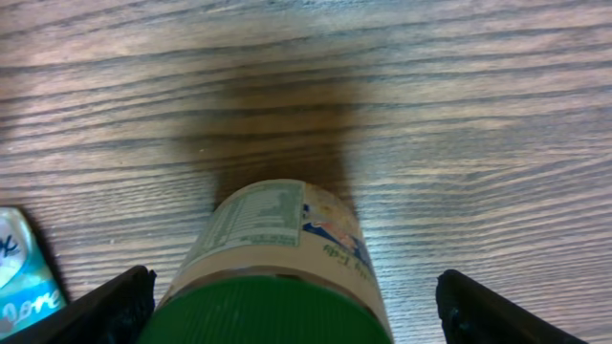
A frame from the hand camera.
Tell me the horizontal and vertical moves to align the end effector with the teal packet.
(A) right 115 mm / up 33 mm
(B) right 115 mm / down 33 mm
(C) left 115 mm / up 33 mm
(D) left 115 mm / down 33 mm
D

If I wanted my jaws lined up with the green-lidded jar seen at column 274, row 285, how far would I slide sideways? Give it in mm.
Left 6 mm

How far forward is the teal packet, measured from the fingertips along where the gripper points?
(A) 12 mm
(B) 23 mm
B

